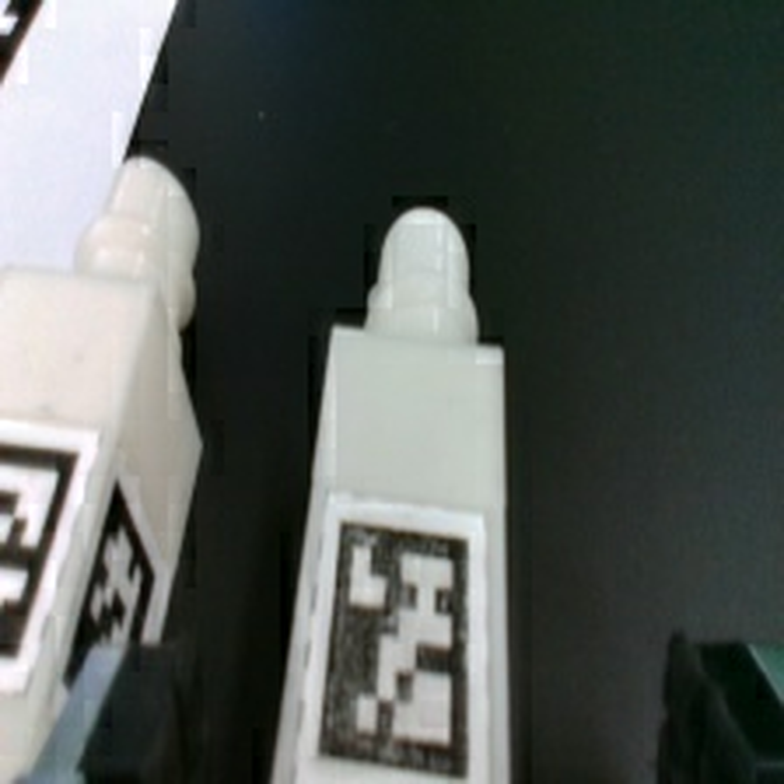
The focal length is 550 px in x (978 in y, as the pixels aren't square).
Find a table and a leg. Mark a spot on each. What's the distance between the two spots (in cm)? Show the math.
Table: at (631, 211), depth ≈ 15.3 cm
Leg: at (414, 456), depth ≈ 8.8 cm
Gap in the image plane ≈ 7.0 cm
Depth gap = 15.3 - 8.8 = 6.5 cm
Total distance = √(gap in the image plane² + depth gap²) = √(7.0² + 6.5²) = 9.6 cm
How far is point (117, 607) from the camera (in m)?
0.093
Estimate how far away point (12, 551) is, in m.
0.082
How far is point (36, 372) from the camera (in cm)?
9.4
